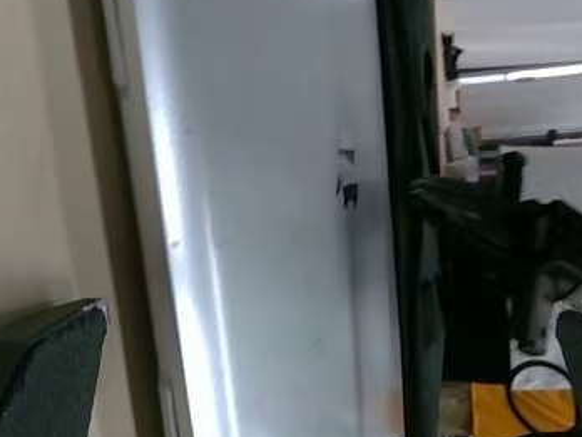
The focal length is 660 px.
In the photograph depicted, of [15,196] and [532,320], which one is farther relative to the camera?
[532,320]

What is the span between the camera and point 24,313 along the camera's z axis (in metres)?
0.094

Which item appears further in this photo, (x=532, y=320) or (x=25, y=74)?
(x=532, y=320)

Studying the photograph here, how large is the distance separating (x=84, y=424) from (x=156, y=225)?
0.035 meters

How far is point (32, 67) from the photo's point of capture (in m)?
0.098

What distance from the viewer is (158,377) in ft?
0.378

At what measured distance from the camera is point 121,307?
0.356ft

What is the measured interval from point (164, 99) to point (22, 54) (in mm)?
23

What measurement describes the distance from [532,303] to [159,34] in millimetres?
296

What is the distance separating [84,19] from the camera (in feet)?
0.348

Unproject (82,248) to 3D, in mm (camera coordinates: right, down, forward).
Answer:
(-33, 5, 105)

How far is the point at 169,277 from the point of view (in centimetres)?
10.9

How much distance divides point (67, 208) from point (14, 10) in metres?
0.030

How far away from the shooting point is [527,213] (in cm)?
36.6

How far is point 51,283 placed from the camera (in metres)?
0.099

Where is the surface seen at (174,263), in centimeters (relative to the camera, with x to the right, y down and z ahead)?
(-1.9, 0.8, 10.9)

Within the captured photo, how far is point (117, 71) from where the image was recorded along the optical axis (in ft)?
0.356

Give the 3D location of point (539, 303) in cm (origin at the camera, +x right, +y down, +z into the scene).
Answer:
(13.2, 4.5, 35.1)

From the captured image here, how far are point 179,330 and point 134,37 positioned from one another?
1.92 inches
